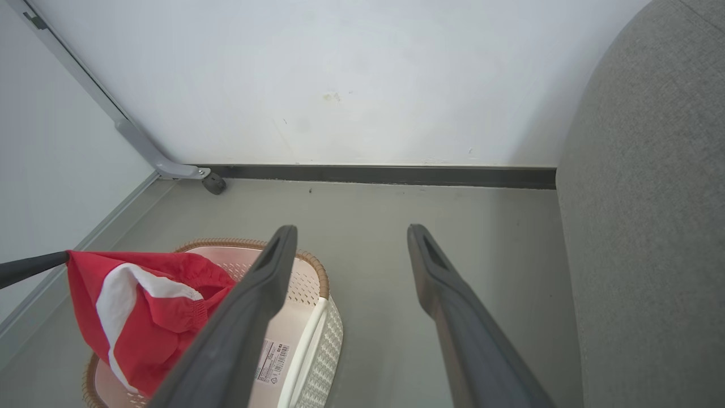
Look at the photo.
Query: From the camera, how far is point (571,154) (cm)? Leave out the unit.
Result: 32.3
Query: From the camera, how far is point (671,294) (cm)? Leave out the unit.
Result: 13.8
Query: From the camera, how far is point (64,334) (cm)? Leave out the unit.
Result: 59.2
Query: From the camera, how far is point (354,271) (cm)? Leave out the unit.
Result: 49.5
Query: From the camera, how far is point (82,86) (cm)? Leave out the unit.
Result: 63.8
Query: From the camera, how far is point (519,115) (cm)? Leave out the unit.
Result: 41.4
